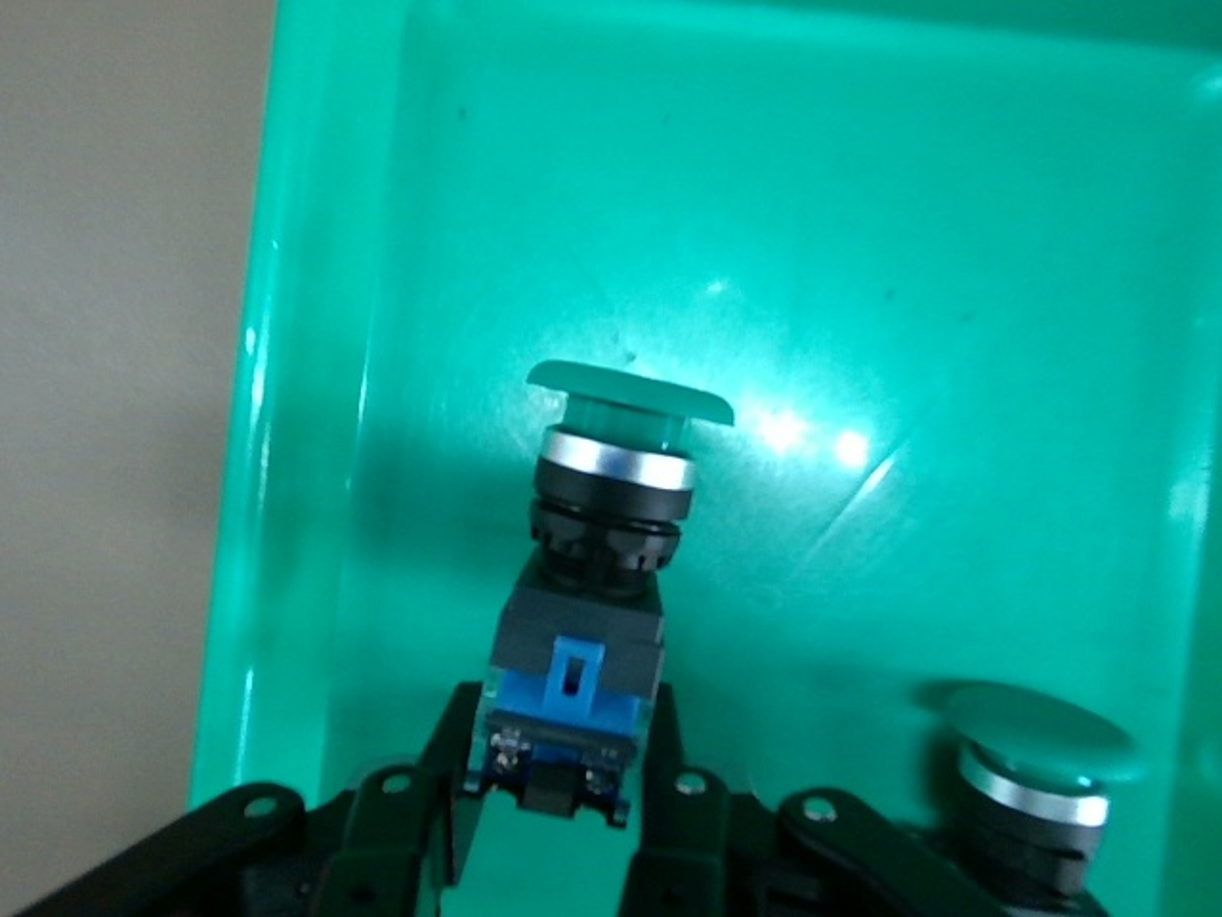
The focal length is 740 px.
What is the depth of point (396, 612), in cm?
18.5
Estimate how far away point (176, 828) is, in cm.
10.6
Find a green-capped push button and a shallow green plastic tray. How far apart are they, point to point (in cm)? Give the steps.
Green-capped push button: at (621, 409), depth ≈ 12.7 cm
Shallow green plastic tray: at (913, 228), depth ≈ 18.2 cm
Offset in the image plane ≈ 8.7 cm
Depth offset = 18.2 - 12.7 = 5.5 cm
Distance = sqrt(offset in the image plane^2 + depth offset^2) = sqrt(8.7^2 + 5.5^2) = 10.3 cm
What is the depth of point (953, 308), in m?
0.181
